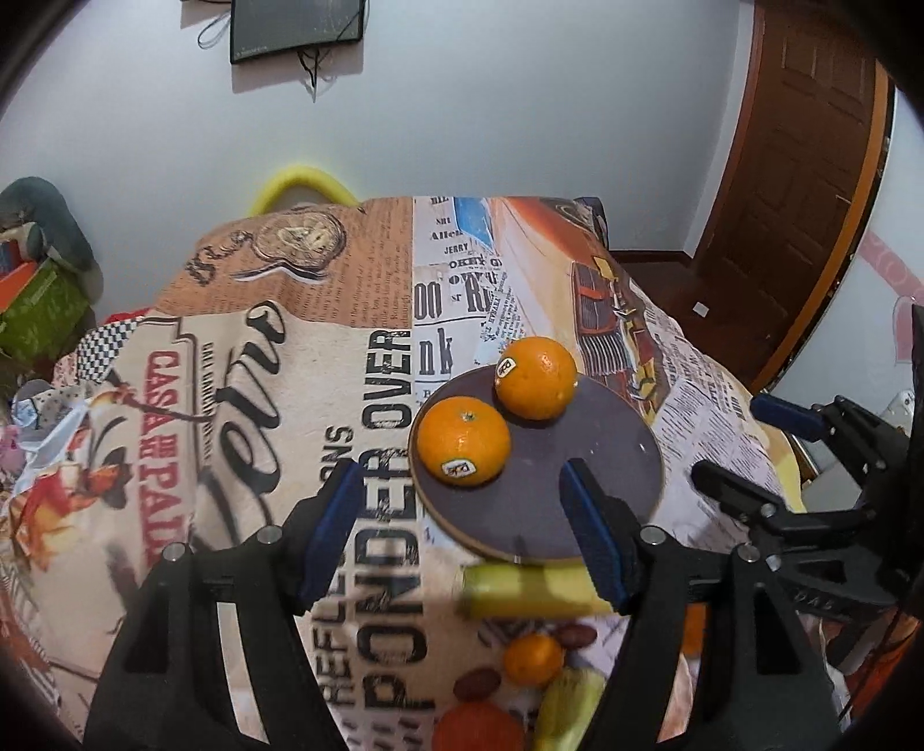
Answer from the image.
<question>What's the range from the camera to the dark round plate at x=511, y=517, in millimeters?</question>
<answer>The camera is 224 millimeters from the dark round plate at x=511, y=517.</answer>
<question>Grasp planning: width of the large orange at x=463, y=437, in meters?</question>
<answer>Roughly 0.061 meters.</answer>
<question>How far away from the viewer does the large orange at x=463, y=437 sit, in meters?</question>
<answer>Maybe 0.221 meters.</answer>
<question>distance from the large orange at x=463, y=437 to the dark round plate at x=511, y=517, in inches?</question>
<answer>My estimate is 2.6 inches.</answer>
